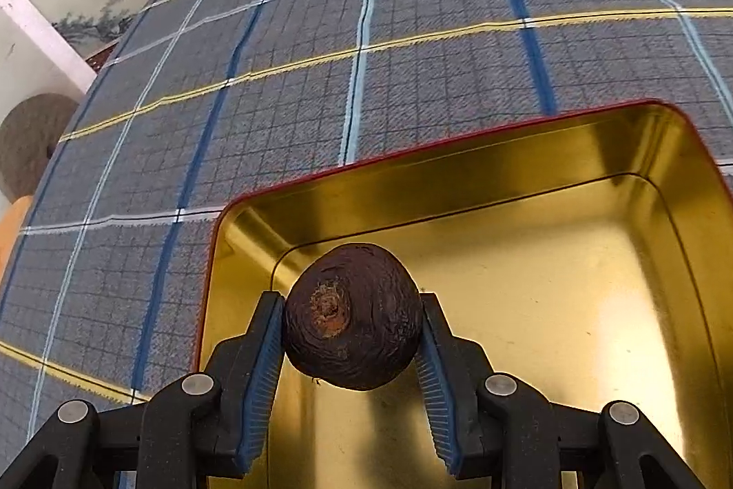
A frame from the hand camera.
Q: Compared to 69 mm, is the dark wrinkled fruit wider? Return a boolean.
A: false
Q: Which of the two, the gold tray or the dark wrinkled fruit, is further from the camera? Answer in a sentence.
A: Between the gold tray and the dark wrinkled fruit, the object deeper in the scene is the gold tray.
